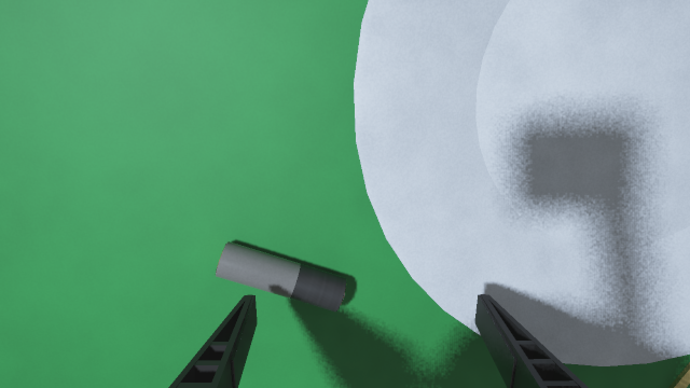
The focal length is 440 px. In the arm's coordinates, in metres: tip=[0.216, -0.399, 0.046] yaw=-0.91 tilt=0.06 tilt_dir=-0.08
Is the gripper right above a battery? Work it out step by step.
Battery: at (281, 277)
Going straight down, the gripper lands at: (359, 270)
Gap right in the picture ≈ -0.031 m
Gap up in the picture ≈ 0.005 m
Picture right, in the arm's axes = (cos(yaw), sin(yaw)) = (cos(-0.91), sin(-0.91)) = (0.614, -0.790)
Picture up, in the arm's axes = (-sin(yaw), cos(yaw)) = (0.790, 0.614)
Move = gap right × picture right + gap up × picture up = -0.031 × (0.614, -0.790) + 0.005 × (0.790, 0.614) = (-0.015, 0.028) m
New position = tip + move = (0.216, -0.399) + (-0.015, 0.028) = (0.201, -0.371) m
Length of the move = √((-0.015)² + 0.028²) = 0.032 m
Lined up (within 0.02 m)? 0.032 ≥ 0.02, so no
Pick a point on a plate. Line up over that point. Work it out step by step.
Plate: at (537, 164)
Going straight down, the gripper lands at: (359, 270)
Gap right in the picture ≈ 0.069 m
Gap up in the picture ≈ 0.046 m
Picture right, in the arm's axes = (cos(yaw), sin(yaw)) = (cos(-0.91), sin(-0.91)) = (0.614, -0.790)
Picture up, in the arm's axes = (-sin(yaw), cos(yaw)) = (0.790, 0.614)
Move = gap right × picture right + gap up × picture up = 0.069 × (0.614, -0.790) + 0.046 × (0.790, 0.614) = (0.079, -0.026) m
New position = tip + move = (0.216, -0.399) + (0.079, -0.026) = (0.295, -0.425) m
Length of the move = √(0.079² + (-0.026)²) = 0.083 m
Lined up before the move (within 0.02 m)? 0.083 ≥ 0.02, so no
